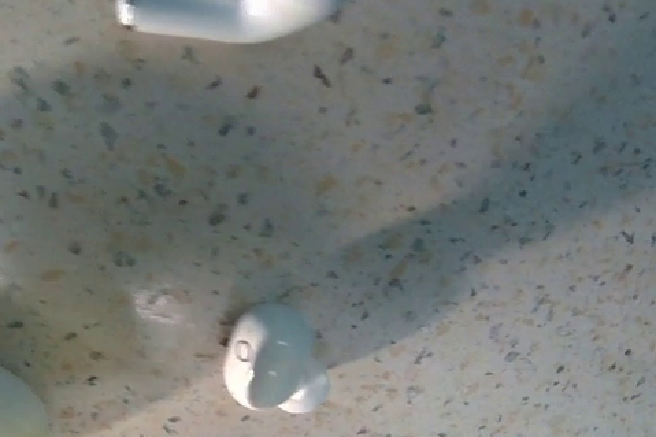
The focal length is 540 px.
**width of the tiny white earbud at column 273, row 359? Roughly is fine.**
Best guess: 2 centimeters.

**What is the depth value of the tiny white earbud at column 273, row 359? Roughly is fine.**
10 centimeters from the camera.

